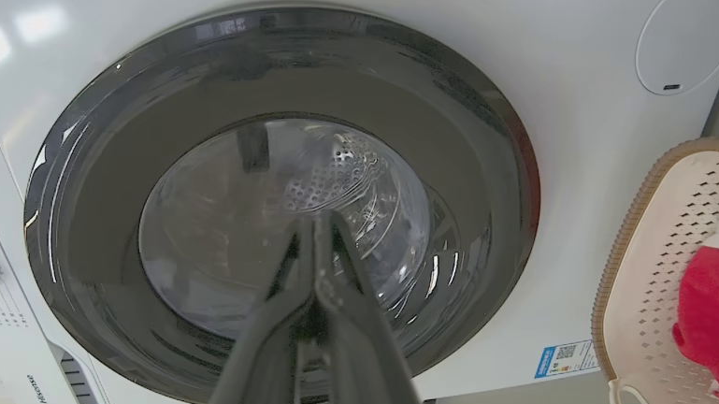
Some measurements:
Taking depth into account, the point at (205,120) and the point at (448,312) are 35.3 cm apart.
The distance from the camera to the point at (87,180) is 35.9 cm.
Measured in 3D, the distance from the point at (151,223) to the point at (670,166) is 46.8 cm.
